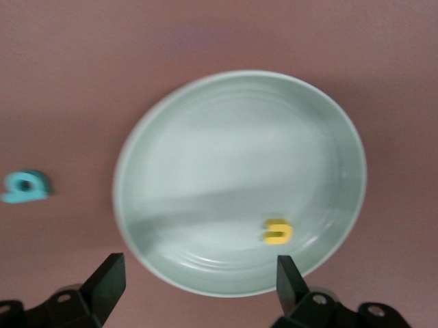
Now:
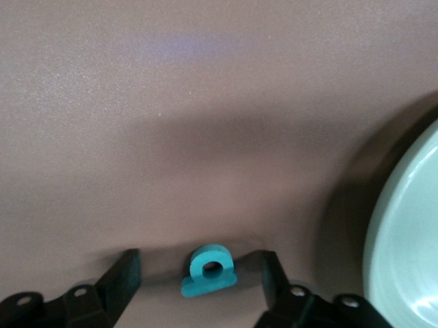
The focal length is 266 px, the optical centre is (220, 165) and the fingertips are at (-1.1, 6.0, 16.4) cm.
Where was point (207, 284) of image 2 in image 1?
[23, 195]
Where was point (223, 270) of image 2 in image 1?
[35, 188]
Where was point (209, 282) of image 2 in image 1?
[23, 194]
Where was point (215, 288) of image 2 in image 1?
[30, 199]
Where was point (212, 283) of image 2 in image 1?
[27, 196]
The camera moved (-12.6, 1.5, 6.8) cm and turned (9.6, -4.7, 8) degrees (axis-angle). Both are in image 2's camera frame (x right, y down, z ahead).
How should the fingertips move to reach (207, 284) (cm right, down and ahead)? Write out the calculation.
Match in image 1: (23, 195)
Lens distortion: small
With the camera's turn undone = (23, 195) rotated by (-9.6, 4.7, -8) degrees = (57, 264)
Disparity in x = 57 − 207 = -150 px
Pixels from centre = 57 − 220 = -163 px
Depth = (focal length × move right − pixels from centre × move ahead) ÷ disparity = (266 × (-12.6) − (-163) × 6.8) ÷ (-150) = (-3351.6 − (-1108.4)) ÷ (-150) = -2243.2 ÷ (-150) = 15.0 cm
Right of the camera = (x − centre x) × depth ÷ focal length = (207 − 220) × 15.0 ÷ 266 = -0.7 cm
Down from the camera = (y − centre y) × depth ÷ focal length = (284 − 165) × 15.0 ÷ 266 = 6.7 cm
From the fingertips = (right, down, depth) − fingertips = (-0.7, 6.7, 15.0) − (-1.1, 6.0, 16.4) = (0.4, 0.7, -1.4) cm
Would the fingertips close on that exact spot? yes
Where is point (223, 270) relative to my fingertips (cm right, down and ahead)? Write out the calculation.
Match in image 1: (35, 188)
Lens distortion: small
With the camera's turn undone = (35, 188) rotated by (-9.6, 4.7, -8) degrees = (68, 255)
Disparity in x = 68 − 223 = -155 px
Pixels from centre = 68 − 220 = -152 px
Depth = (focal length × move right − pixels from centre × move ahead) ÷ disparity = (266 × (-12.6) − (-152) × 6.8) ÷ (-155) = (-3351.6 − (-1033.6)) ÷ (-155) = -2318 ÷ (-155) = 15.0 cm
Right of the camera = (x − centre x) × depth ÷ focal length = (223 − 220) × 15.0 ÷ 266 = 0.2 cm
Down from the camera = (y − centre y) × depth ÷ focal length = (270 − 165) × 15.0 ÷ 266 = 5.9 cm
From the fingertips = (right, down, depth) − fingertips = (0.2, 5.9, 15.0) − (-1.1, 6.0, 16.4) = (1.3, -0.1, -1.4) cm
Would the fingertips close on that exact spot? yes
